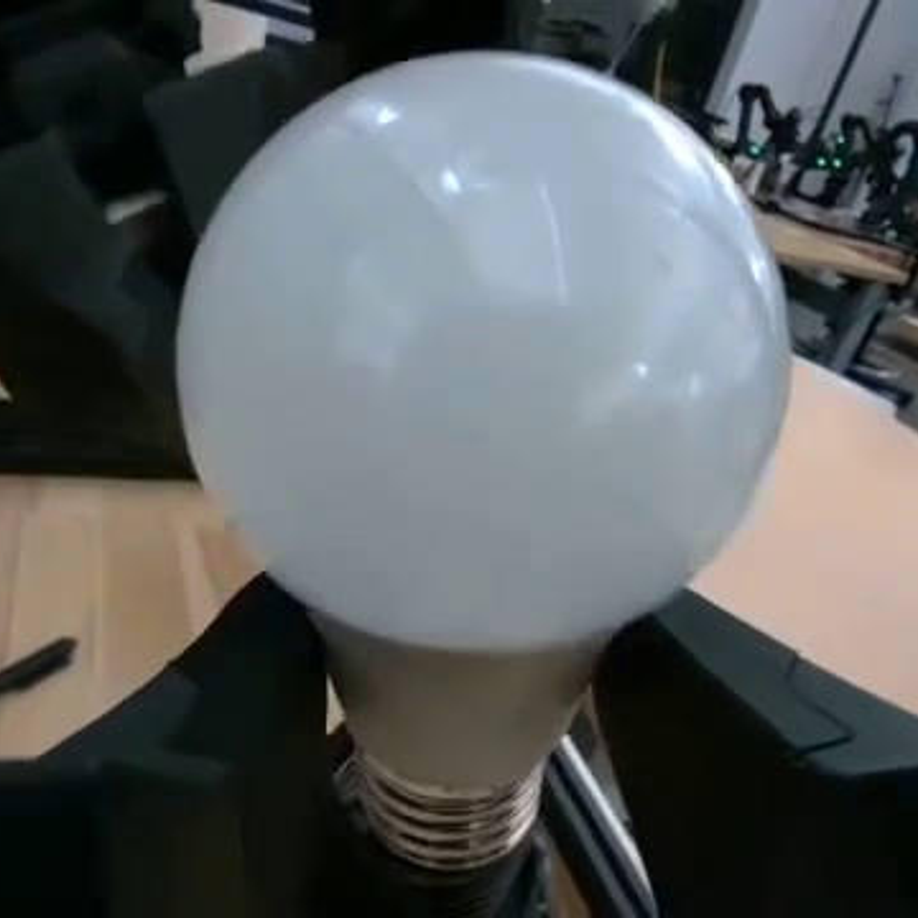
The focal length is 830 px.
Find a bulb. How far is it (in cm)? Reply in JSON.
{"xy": [485, 342], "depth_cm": 6.7}
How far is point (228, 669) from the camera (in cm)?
7.2
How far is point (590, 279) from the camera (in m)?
0.067
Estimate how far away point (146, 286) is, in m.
0.142
